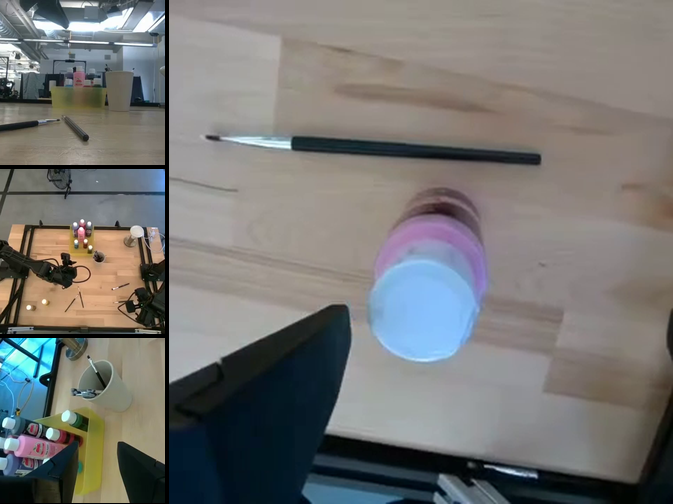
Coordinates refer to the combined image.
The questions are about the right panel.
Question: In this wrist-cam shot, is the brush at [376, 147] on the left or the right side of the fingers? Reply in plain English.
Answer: Measured against the claw, the brush at [376, 147] lies left.

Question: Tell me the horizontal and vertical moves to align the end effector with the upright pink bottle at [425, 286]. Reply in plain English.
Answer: The planar move that aligns the end effector with the upright pink bottle at [425, 286] is 2.1 centimeters to the left and 1.0 centimeters up.

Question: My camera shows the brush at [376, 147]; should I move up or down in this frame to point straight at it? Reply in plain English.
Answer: To aim directly at the brush at [376, 147], the end effector must shift, in its own camera frame, up.

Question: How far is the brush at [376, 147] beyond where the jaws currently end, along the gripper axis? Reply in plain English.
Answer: The approach-axis offset between the TCP and the brush at [376, 147] is 10.0 centimeters.

